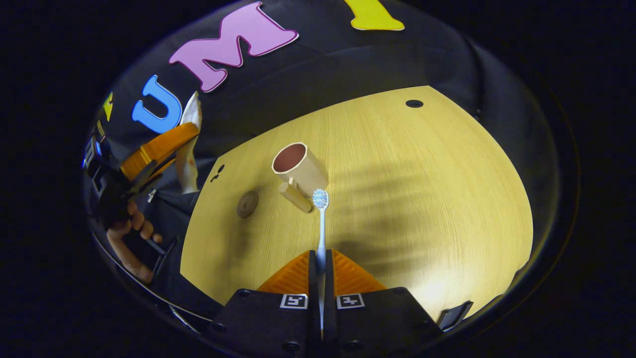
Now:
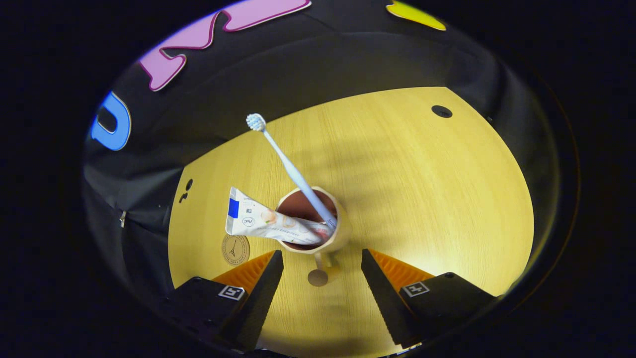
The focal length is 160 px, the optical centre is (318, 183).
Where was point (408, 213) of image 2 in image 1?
[366, 170]
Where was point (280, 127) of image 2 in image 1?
[293, 126]
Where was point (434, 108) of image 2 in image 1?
[408, 102]
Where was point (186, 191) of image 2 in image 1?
[217, 173]
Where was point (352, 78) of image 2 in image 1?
[342, 87]
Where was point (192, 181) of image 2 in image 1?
[224, 166]
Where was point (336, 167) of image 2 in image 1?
[324, 146]
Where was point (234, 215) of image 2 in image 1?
moved
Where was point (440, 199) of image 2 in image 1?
[395, 161]
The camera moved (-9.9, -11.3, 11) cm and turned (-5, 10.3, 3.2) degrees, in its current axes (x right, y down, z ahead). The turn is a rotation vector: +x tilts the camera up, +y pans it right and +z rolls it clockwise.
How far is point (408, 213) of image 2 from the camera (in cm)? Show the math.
In image 1: (366, 170)
Lens distortion: too large to triangulate
Depth ≈ 21.3 cm
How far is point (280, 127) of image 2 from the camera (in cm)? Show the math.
In image 1: (293, 126)
Lens distortion: too large to triangulate
Depth ≈ 41.9 cm
